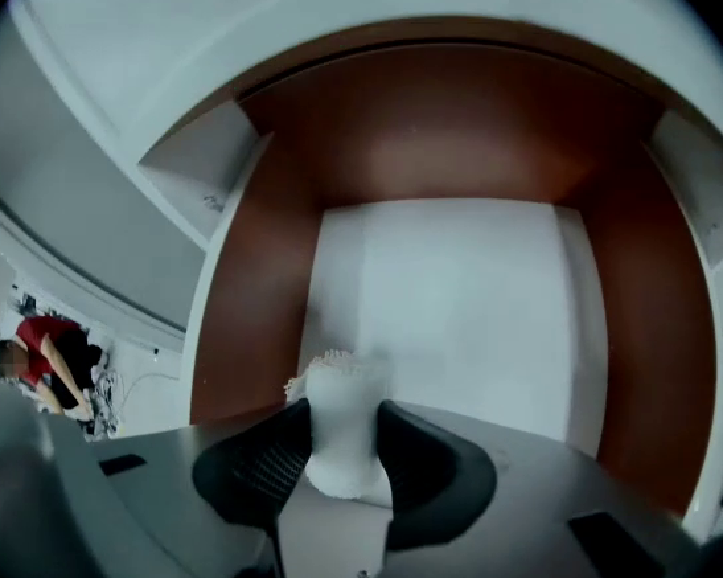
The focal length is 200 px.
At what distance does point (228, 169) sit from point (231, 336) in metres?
0.10

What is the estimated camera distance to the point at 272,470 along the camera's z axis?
0.06m

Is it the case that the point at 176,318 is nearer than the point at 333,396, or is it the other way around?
the point at 333,396

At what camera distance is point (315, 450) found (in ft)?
0.30

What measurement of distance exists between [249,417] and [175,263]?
1.671ft

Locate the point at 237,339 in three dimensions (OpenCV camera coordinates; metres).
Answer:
(-0.072, 0.029, 0.102)

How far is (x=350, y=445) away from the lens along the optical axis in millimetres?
92

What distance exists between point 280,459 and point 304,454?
0.079ft

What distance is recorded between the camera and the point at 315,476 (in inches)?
3.59

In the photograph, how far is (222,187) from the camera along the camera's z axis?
0.324ft

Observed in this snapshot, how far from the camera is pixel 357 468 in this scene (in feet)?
0.30

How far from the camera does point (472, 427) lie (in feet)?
0.21

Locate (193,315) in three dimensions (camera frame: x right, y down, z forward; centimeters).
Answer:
(-8.5, 1.3, 8.1)

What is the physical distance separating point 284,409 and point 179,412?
0.06 meters

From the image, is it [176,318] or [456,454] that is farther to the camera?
[176,318]

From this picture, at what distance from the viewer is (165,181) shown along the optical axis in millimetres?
65

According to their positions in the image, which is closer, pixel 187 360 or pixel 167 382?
pixel 187 360

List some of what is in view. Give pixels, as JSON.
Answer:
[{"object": "open desk drawer", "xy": [446, 279]}]
